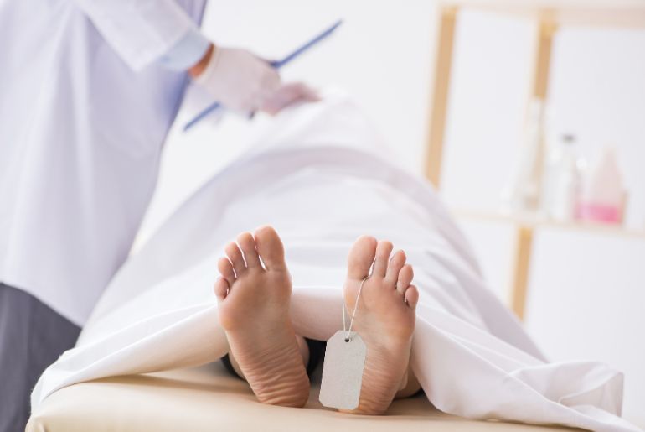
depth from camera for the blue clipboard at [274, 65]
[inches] 85.1 in
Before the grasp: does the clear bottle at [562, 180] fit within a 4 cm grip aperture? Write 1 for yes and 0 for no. 0
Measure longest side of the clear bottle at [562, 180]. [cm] 19.5 cm
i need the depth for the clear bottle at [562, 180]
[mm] 2971 mm
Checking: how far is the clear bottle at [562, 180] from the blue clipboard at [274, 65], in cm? 103.4 cm
